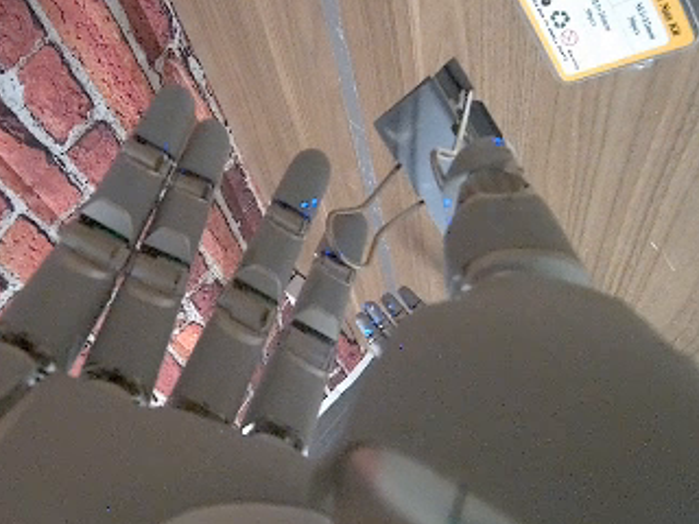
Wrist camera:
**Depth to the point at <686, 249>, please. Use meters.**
0.348 m

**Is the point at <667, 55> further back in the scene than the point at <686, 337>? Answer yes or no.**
No

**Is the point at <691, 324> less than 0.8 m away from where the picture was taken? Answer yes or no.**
Yes

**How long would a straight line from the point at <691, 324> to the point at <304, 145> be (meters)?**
0.369 m

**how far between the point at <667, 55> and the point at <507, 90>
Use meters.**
0.085 m

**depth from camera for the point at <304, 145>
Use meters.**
0.576 m

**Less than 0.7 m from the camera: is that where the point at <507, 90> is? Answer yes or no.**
Yes

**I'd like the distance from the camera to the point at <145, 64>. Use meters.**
0.537 m

